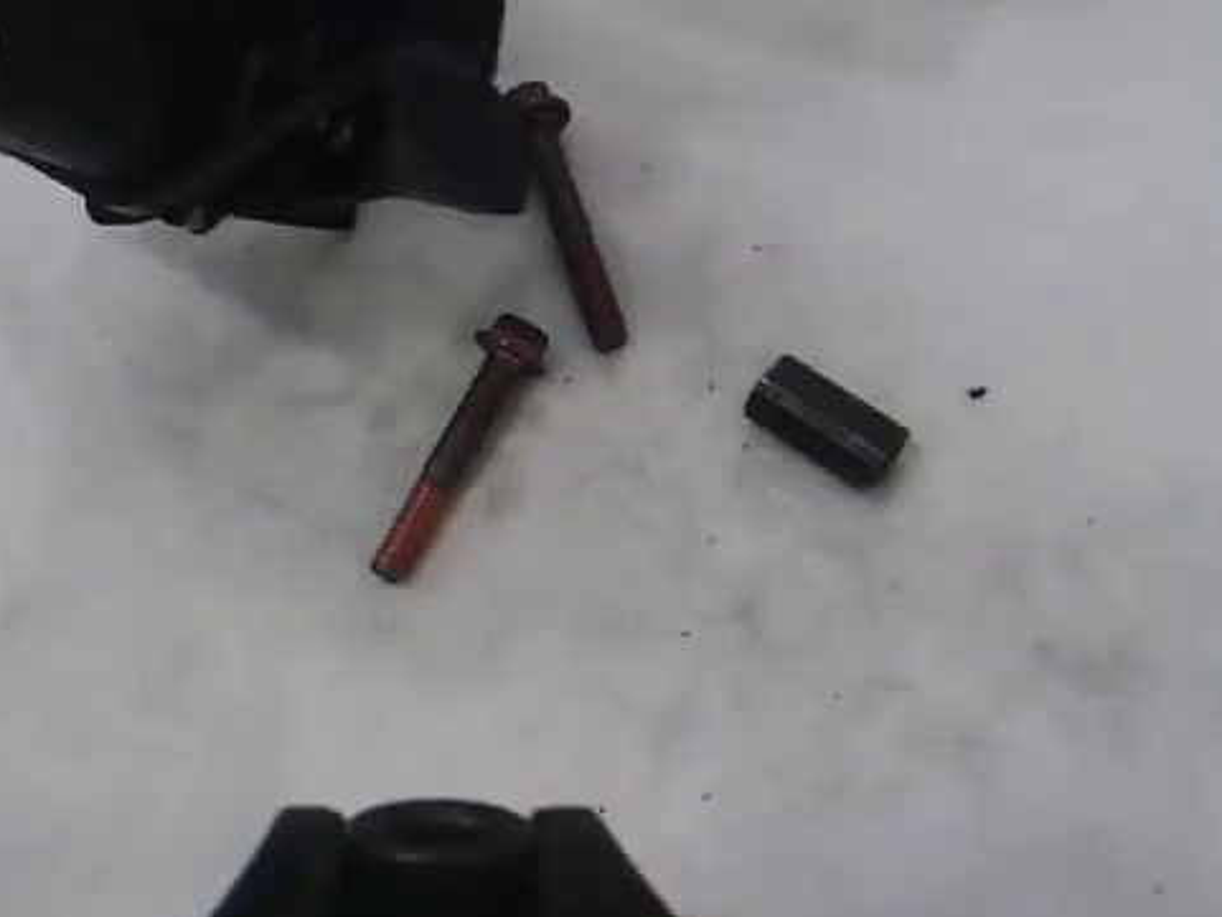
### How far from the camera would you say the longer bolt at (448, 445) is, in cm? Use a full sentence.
The z-distance from the camera to the longer bolt at (448, 445) is 31.0 cm.

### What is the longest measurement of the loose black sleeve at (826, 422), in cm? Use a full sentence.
The longest side of the loose black sleeve at (826, 422) is approximately 3.6 cm.

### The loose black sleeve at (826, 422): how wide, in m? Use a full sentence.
The span of the loose black sleeve at (826, 422) from edge to edge is 0.017 m.

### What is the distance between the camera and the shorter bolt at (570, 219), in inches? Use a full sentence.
The depth of the shorter bolt at (570, 219) is 12.6 in.

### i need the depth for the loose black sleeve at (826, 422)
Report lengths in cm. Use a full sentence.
The loose black sleeve at (826, 422) is at a depth of 28.5 cm.

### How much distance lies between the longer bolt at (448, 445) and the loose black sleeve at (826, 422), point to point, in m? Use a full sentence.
Between the longer bolt at (448, 445) and the loose black sleeve at (826, 422), the distance is 0.090 m.

